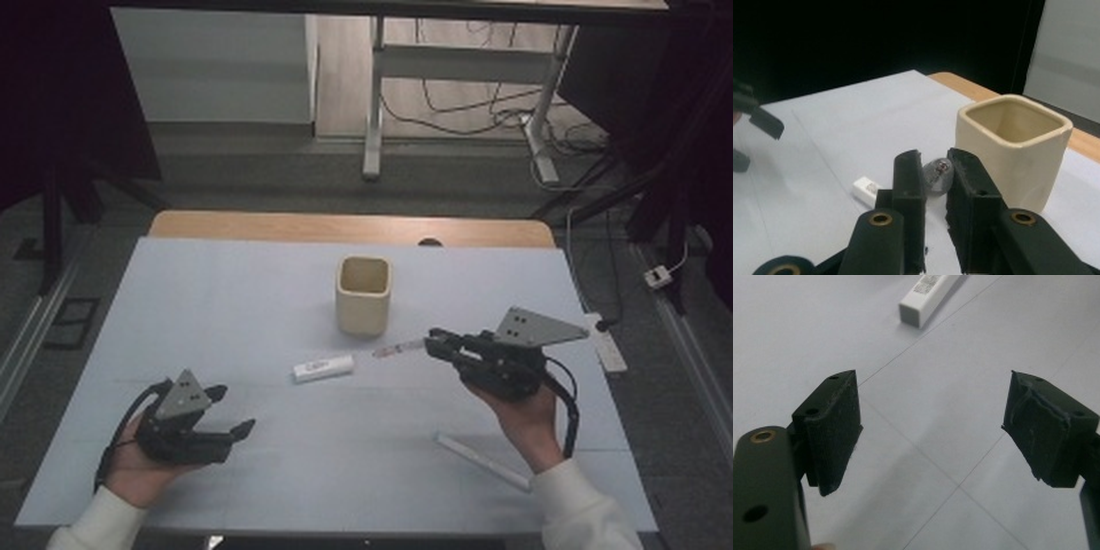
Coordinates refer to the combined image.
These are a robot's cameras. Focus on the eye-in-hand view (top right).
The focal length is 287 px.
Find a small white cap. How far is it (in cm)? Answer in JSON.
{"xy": [865, 188], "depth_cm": 31.2}
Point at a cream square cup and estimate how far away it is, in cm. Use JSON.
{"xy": [1015, 149], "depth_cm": 21.8}
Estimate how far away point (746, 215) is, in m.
0.310
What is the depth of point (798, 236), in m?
0.286
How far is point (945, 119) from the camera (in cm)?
48.1
